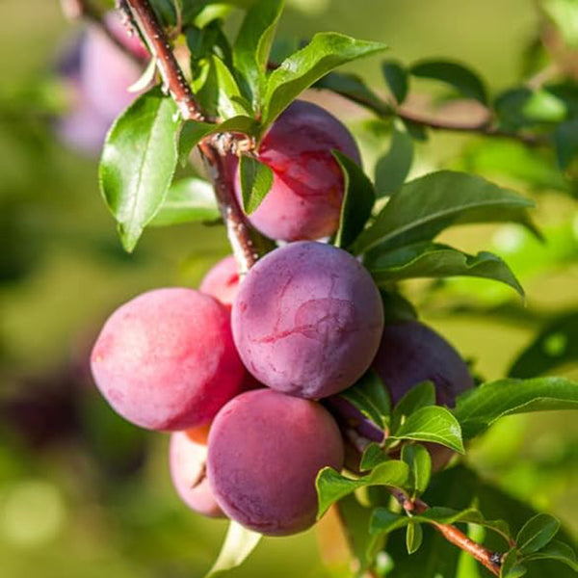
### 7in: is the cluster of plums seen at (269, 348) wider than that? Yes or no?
no

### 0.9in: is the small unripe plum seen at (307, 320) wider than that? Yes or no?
yes

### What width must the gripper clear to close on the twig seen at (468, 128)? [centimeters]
0.3cm

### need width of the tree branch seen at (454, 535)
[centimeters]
0.4cm

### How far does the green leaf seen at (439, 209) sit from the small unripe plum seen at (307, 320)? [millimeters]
61mm

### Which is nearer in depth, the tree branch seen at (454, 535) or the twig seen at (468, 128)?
the tree branch

